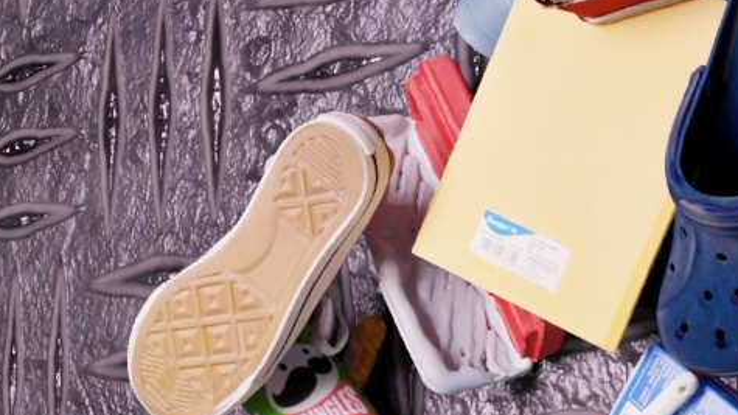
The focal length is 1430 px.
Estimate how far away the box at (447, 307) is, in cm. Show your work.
Opposite edges: (407, 80), (521, 375)
True size ≈ 19.7 cm
Apparent size = √((521 - 407)² + (375 - 80)²) = 316 px
Distance = focal length × true size / apparent size = 1430 × 19.7 / 316 = 89.1 cm
